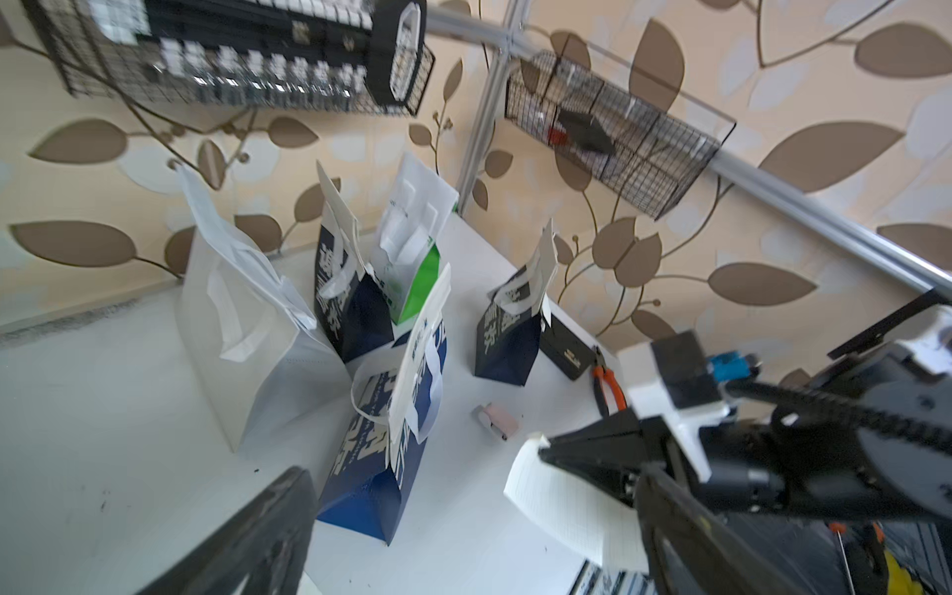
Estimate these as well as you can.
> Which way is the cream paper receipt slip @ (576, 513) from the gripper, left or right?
right
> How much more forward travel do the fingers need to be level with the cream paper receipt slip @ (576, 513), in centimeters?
approximately 10.4 cm
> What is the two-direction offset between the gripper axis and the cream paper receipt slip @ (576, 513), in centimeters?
8.3 cm to the right / 18.0 cm down
